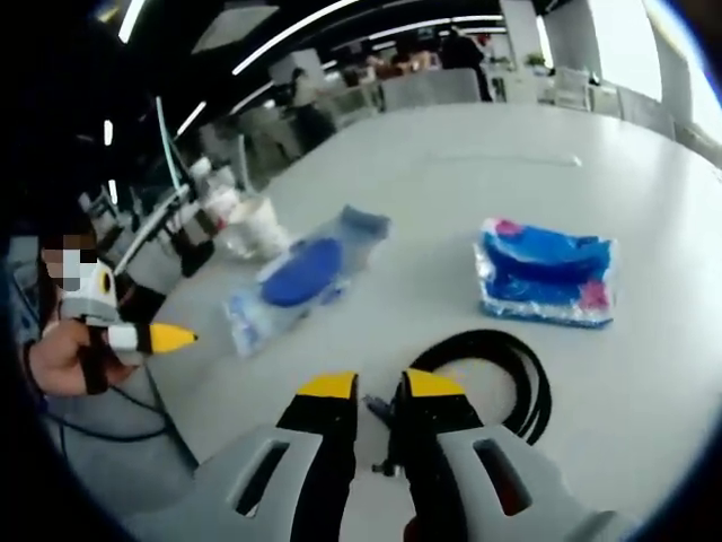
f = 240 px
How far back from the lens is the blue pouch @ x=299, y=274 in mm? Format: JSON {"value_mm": 265}
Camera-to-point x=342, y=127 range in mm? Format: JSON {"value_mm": 2484}
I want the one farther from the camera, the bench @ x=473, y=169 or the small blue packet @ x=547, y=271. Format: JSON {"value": "bench"}
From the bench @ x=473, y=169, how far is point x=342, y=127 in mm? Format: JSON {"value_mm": 2656}
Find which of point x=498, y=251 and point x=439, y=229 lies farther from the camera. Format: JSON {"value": "point x=439, y=229"}
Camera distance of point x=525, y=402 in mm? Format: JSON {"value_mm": 110}
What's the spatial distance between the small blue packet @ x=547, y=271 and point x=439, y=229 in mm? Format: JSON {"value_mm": 131}
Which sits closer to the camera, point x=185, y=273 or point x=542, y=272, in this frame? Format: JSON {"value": "point x=542, y=272"}
